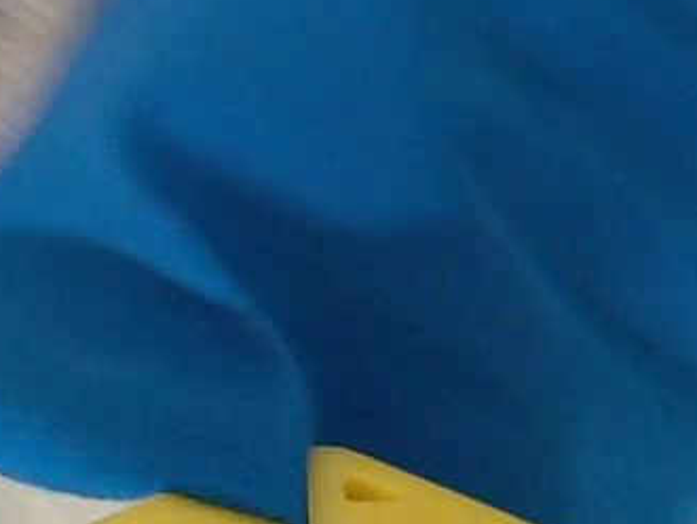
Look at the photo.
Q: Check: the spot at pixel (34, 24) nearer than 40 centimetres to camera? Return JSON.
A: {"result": false}
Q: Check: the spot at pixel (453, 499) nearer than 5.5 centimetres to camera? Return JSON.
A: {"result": false}
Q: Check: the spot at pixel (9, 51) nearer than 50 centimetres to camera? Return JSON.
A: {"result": false}
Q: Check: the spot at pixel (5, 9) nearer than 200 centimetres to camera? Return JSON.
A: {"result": true}
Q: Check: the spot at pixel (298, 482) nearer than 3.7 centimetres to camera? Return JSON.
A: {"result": false}
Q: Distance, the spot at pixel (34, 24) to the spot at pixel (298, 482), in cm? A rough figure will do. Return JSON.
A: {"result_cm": 88}
